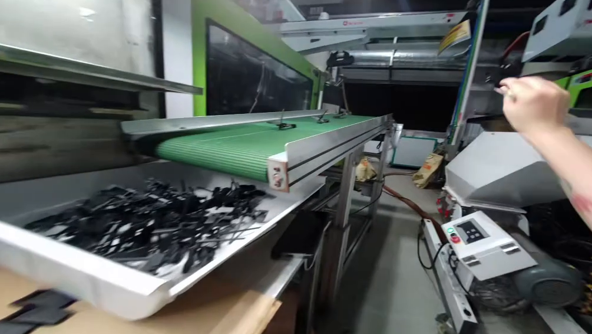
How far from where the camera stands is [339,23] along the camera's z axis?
1303 millimetres

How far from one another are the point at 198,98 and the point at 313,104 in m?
0.977

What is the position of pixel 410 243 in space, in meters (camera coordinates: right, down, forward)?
(0.879, 0.790, 1.361)

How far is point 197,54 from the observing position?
0.759 meters

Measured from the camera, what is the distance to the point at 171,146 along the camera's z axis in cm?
52.3

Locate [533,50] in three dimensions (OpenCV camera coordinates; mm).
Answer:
(1739, -1151, 843)

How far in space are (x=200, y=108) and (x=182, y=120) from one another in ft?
0.651

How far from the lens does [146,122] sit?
26.45 inches

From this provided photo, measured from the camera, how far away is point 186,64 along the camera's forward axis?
711 mm

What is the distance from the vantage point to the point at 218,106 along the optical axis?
1400mm

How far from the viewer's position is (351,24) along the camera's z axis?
1273 mm

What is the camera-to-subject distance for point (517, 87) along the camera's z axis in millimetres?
166

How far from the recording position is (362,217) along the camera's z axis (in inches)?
54.47

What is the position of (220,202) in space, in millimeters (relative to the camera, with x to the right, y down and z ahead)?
(-162, 104, 518)
